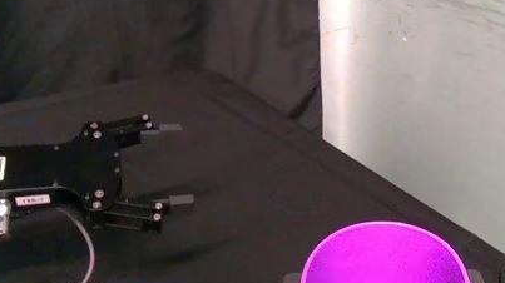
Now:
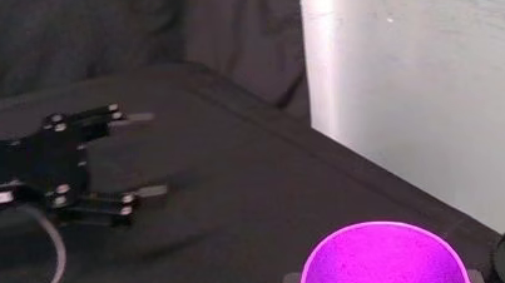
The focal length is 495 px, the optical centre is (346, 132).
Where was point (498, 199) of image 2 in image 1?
[502, 219]
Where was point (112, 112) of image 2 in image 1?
[144, 121]
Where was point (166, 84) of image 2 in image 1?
[186, 91]
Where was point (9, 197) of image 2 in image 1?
[48, 198]
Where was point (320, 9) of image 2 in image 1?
[336, 24]
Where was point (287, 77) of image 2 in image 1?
[302, 89]
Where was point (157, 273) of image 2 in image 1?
[178, 276]
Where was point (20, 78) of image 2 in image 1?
[47, 79]
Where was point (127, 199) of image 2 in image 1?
[158, 206]
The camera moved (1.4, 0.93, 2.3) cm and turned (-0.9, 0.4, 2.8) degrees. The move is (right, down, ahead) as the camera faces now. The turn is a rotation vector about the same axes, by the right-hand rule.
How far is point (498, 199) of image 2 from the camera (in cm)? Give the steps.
Match in image 1: (502, 219)
Lens distortion: small
Without the rotation = (502, 219) rotated by (0.9, -0.4, -2.8) degrees = (502, 203)
Shift in x = 502 − 498 = 4 px, too small to triangulate
Depth by eye ≈ 81.4 cm
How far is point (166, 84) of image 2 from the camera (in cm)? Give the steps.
Match in image 1: (186, 91)
Lens distortion: small
Without the rotation = (186, 91) rotated by (0.9, -0.4, -2.8) degrees = (180, 91)
Shift in x = 180 − 166 = 14 px
Pixels from centre = 180 − 346 = -166 px
Depth = (focal length × move right − pixels from centre × move ahead) / shift = (495 × 1.4 − (-166) × 2.3) / 14 = (693 − (-381.8)) / 14 = 1074.8 / 14 = 76.8 cm
